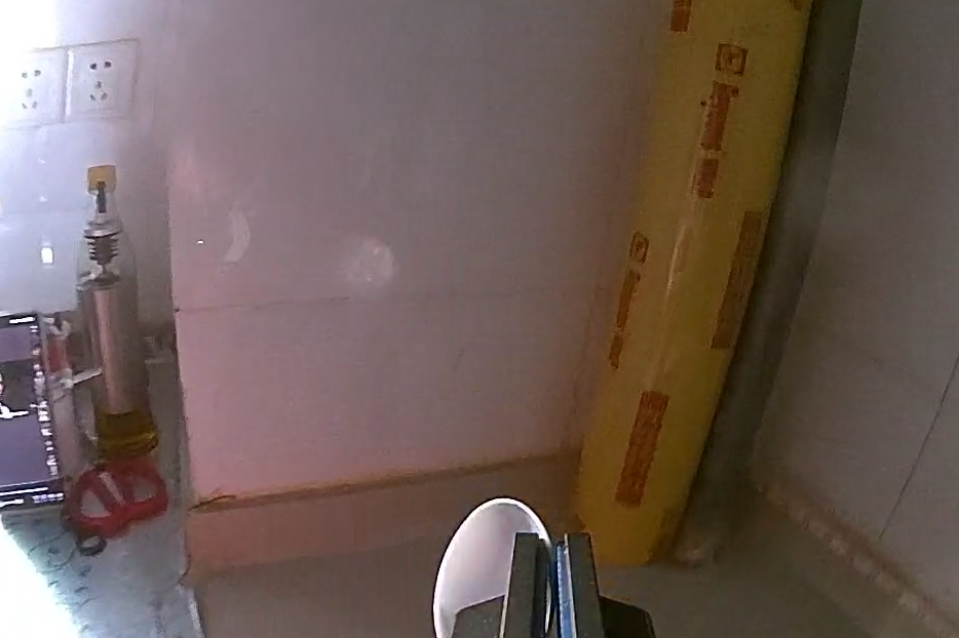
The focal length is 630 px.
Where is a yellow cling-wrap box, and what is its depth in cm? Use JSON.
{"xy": [733, 46], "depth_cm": 34.1}
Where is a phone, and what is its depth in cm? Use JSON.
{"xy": [3, 348], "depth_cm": 37.9}
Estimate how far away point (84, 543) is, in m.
0.367
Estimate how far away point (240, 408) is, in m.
0.407
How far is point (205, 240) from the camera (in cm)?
34.8
